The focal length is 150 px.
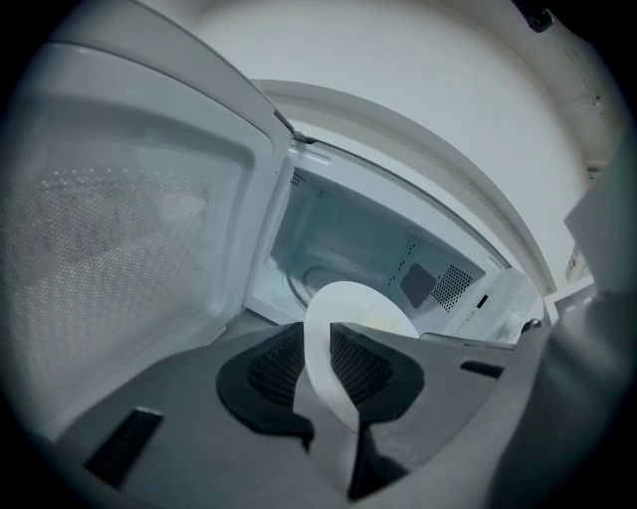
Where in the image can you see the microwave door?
(130,230)

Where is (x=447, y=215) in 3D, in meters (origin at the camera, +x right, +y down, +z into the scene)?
(0.140, -0.040, 0.131)

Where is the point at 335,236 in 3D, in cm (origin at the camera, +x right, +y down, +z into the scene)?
(5.3, -4.8, 43.2)

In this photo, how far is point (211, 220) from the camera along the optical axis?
100 millimetres

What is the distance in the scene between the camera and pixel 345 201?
1.283ft

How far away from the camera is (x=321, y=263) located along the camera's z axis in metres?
0.40

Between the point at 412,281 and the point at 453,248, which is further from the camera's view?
the point at 412,281

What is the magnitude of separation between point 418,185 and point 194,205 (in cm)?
19.1

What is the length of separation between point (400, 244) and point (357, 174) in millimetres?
333

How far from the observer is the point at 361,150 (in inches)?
5.02

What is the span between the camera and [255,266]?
0.606 feet

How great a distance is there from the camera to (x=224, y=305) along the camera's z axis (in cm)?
15.9

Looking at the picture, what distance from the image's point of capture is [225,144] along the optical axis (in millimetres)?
72

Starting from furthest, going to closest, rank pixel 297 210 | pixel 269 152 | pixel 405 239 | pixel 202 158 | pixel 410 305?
1. pixel 405 239
2. pixel 297 210
3. pixel 410 305
4. pixel 269 152
5. pixel 202 158

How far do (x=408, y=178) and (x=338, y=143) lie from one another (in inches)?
3.03

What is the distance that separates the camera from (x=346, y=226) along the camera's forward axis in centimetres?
41.6

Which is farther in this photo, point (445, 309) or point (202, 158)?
point (445, 309)

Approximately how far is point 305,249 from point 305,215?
10.1 centimetres
